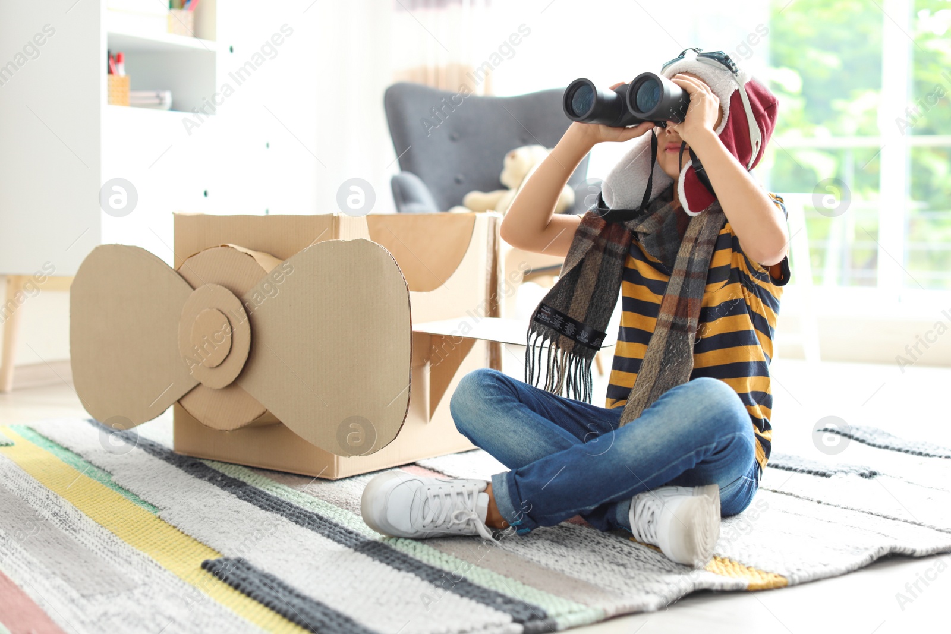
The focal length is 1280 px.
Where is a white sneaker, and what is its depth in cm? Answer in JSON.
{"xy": [425, 505], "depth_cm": 200.1}
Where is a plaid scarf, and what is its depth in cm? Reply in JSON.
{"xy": [601, 289], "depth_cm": 216.9}
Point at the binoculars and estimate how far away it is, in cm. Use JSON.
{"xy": [627, 101], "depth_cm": 192.0}
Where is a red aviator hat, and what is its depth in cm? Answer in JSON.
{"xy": [732, 134], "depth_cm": 204.2}
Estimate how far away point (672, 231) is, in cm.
210.8
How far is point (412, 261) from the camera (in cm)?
276.9
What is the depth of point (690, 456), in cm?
190.7
